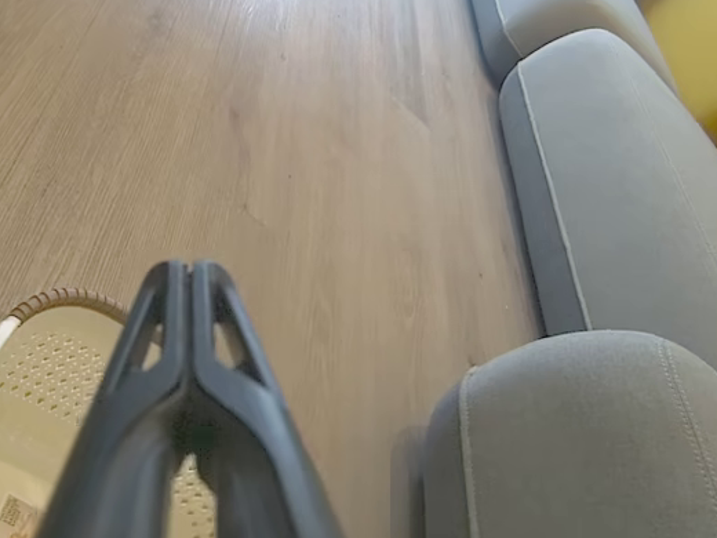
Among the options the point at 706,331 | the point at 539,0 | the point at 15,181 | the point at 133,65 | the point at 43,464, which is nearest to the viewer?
the point at 43,464

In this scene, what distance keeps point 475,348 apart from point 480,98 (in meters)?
0.862

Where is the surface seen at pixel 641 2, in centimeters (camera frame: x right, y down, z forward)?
(97.4, -93.7, 251.1)

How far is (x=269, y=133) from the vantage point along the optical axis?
3.336ft

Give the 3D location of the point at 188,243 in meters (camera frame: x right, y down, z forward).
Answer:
(-0.199, -0.029, 0.777)

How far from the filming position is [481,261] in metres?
1.379

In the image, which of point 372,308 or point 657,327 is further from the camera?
point 657,327

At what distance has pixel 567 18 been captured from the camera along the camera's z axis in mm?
1883

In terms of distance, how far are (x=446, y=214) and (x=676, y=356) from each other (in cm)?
64.5

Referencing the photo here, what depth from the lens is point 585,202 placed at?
1.451 metres

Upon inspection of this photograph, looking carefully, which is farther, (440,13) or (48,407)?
(440,13)

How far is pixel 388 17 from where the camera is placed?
5.325 feet

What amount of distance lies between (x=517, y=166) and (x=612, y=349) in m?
0.942

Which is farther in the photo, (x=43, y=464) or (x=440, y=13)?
(x=440, y=13)

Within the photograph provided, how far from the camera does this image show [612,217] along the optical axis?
1390 millimetres

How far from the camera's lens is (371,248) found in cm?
109.1

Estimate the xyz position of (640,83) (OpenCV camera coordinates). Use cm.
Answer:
(60.8, -41.3, 160.5)

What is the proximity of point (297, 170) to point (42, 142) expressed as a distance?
432 mm

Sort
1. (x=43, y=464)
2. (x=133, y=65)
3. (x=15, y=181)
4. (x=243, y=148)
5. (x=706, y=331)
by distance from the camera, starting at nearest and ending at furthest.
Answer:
(x=43, y=464), (x=15, y=181), (x=133, y=65), (x=243, y=148), (x=706, y=331)

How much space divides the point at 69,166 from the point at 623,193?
1078 mm

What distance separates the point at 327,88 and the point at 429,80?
476 mm

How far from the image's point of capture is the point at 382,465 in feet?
2.887

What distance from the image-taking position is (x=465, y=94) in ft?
5.811
